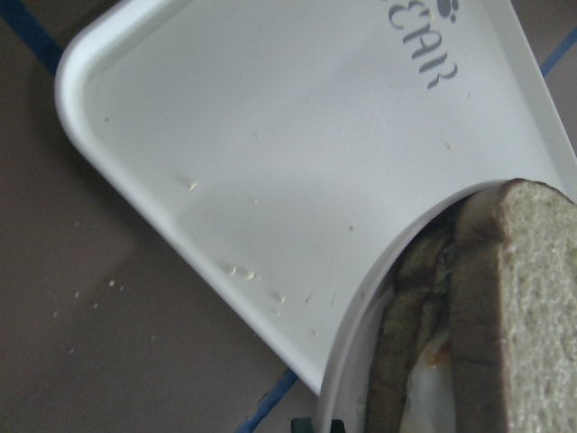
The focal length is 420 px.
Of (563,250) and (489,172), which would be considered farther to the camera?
(489,172)

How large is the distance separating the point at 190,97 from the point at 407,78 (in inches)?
5.43

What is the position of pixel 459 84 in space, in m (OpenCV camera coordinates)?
(0.114, -0.090, 0.281)

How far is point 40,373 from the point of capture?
0.614ft

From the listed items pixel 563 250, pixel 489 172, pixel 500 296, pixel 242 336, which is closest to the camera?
pixel 500 296

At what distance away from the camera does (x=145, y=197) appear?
0.194 metres

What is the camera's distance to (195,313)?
21.7 cm

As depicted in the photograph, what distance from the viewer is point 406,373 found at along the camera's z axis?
0.148 m

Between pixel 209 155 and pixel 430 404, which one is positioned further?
pixel 209 155

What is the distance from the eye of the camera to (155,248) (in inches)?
8.08

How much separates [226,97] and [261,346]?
0.447 feet

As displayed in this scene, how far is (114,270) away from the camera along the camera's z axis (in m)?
0.198

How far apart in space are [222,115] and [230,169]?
0.027 m

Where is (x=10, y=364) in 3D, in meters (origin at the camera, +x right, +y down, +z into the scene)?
(-0.121, 0.064, 0.182)

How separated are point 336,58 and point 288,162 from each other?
0.219ft

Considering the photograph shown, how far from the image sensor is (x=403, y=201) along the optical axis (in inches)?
10.60

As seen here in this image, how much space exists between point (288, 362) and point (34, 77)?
0.186 metres

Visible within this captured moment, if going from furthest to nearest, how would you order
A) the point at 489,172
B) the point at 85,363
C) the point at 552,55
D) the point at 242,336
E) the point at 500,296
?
the point at 552,55 > the point at 489,172 > the point at 242,336 > the point at 85,363 > the point at 500,296

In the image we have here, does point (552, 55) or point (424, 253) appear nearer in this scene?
point (424, 253)

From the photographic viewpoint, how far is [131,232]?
199 millimetres

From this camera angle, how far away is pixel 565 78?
1.114 ft

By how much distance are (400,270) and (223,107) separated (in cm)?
11.7

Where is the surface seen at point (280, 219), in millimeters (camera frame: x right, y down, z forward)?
(-4, 0, 232)
